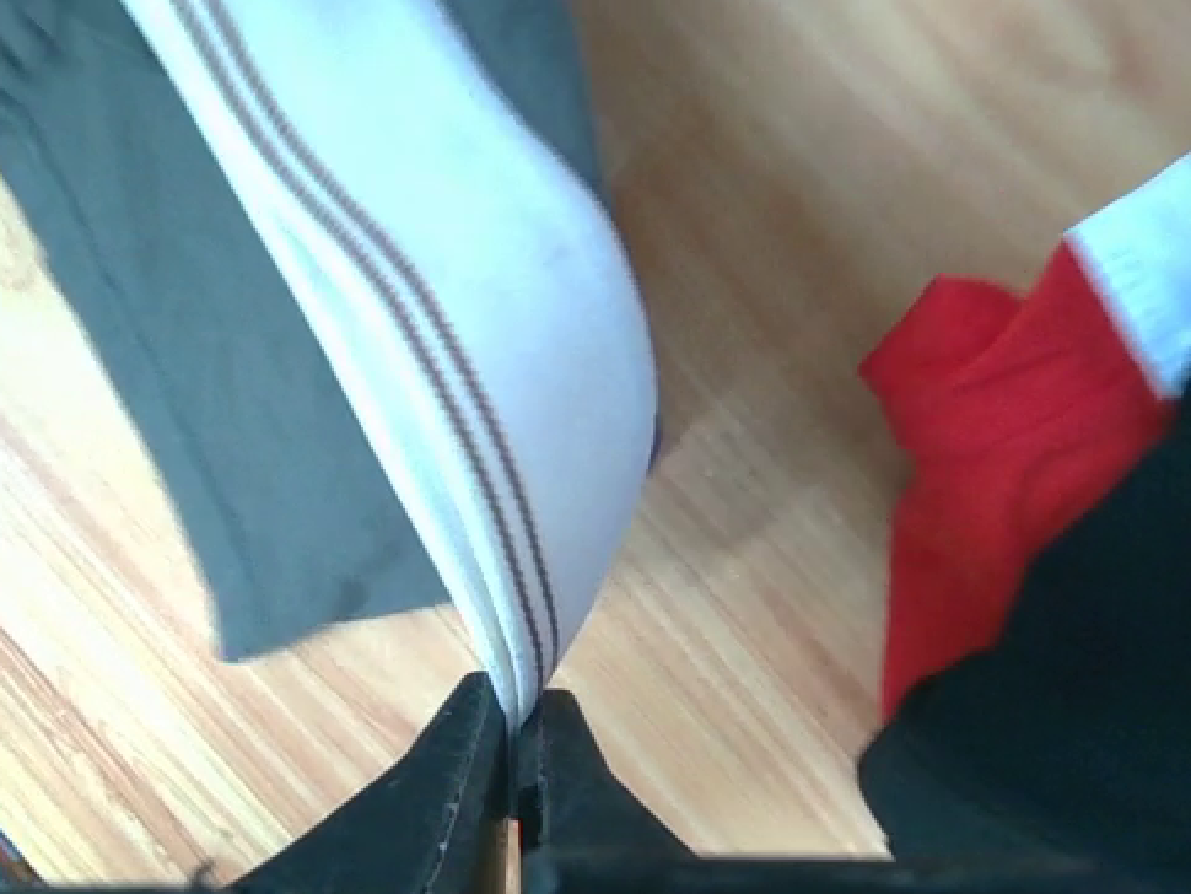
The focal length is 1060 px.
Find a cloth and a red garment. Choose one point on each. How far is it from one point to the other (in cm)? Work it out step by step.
Cloth: at (308, 548), depth ≈ 25.0 cm
Red garment: at (1025, 408), depth ≈ 15.4 cm
Offset across the image ≈ 12.9 cm
Depth offset = 25.0 - 15.4 = 9.6 cm
Straight-line distance = sqrt(offset across the image^2 + depth offset^2) = sqrt(12.9^2 + 9.6^2) = 16.1 cm
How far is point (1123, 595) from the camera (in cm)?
14.9
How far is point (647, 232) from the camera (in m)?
0.203
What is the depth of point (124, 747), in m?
0.311
